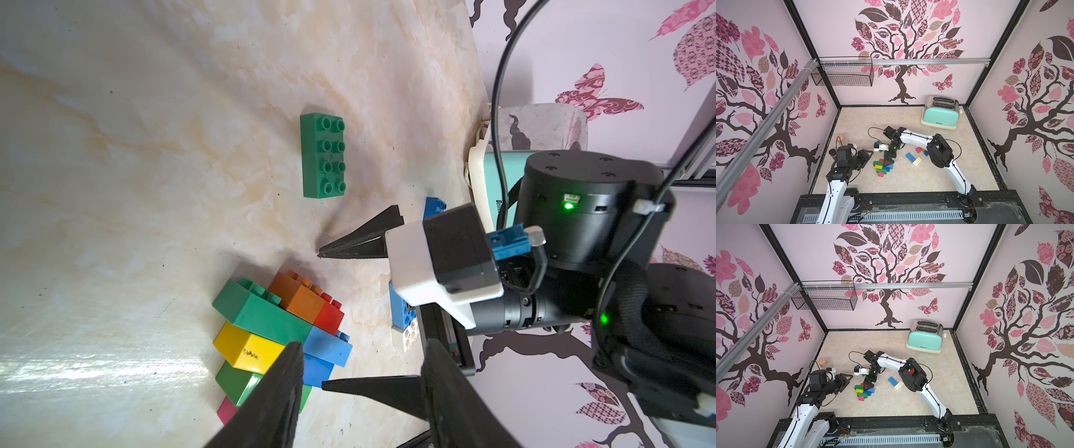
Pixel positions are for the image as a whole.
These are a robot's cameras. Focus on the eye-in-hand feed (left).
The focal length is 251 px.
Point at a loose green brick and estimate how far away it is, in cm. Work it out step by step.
Position in the image: (323, 155)
Edges: (302, 156), (344, 154)
Apparent span = sqrt((344 - 302)^2 + (156 - 154)^2) = 42 px
Actual span ≈ 3.6 cm
Depth = focal length * actual span / apparent span = 251 * 3.6 / 42 = 21.5 cm
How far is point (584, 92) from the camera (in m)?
0.58
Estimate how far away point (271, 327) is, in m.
0.16
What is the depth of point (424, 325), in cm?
17.0
